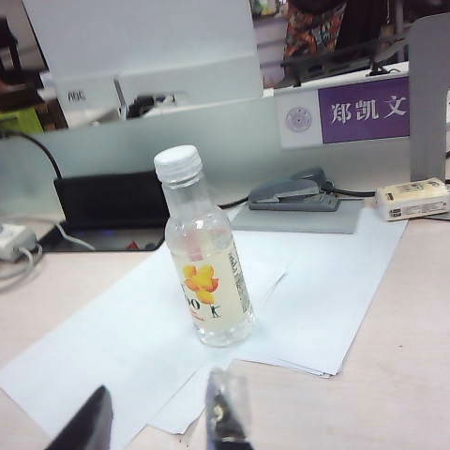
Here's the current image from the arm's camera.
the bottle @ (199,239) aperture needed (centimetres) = 5.8
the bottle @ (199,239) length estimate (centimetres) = 20.2
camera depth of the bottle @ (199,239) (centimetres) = 38.1
